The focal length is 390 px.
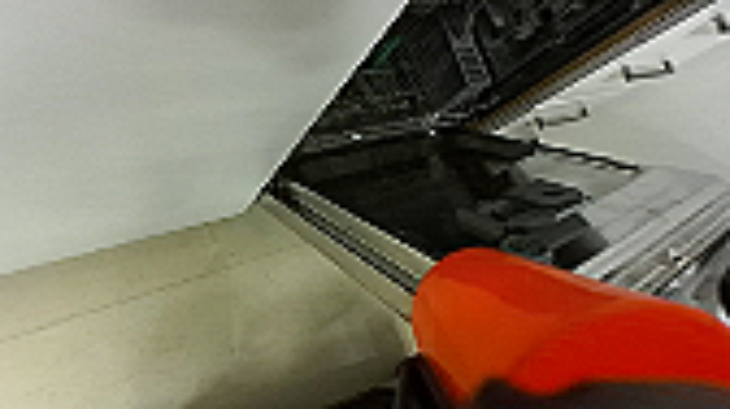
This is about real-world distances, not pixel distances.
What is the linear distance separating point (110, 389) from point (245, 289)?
314mm

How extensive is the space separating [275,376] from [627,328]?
954mm

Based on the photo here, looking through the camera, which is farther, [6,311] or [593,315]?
[6,311]

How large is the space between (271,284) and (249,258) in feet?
0.272

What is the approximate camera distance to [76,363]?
2.488 ft

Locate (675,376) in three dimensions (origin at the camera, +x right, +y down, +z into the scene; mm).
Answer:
(52, 28, 65)

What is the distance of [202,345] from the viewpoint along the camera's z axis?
86.2 centimetres

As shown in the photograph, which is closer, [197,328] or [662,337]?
[662,337]

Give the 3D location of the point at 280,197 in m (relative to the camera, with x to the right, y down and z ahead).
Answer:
(-0.157, -0.013, 0.732)

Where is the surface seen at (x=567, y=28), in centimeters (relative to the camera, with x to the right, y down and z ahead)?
(40.7, -35.5, 79.2)

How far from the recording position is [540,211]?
0.531 metres

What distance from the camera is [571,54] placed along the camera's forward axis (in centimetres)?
80.3

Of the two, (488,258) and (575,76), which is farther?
(575,76)

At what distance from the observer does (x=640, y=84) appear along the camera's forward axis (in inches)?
44.30

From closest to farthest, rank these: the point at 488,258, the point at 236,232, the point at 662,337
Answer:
the point at 662,337 → the point at 488,258 → the point at 236,232

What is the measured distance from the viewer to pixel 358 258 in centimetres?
52.5

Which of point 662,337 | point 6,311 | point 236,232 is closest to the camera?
point 662,337

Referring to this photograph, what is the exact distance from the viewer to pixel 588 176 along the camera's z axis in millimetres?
732

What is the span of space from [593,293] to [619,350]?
1.9 cm

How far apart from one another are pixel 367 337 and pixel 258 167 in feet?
2.026

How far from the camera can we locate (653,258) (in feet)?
1.509

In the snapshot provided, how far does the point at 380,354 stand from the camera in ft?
3.446

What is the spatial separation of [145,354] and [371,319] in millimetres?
536
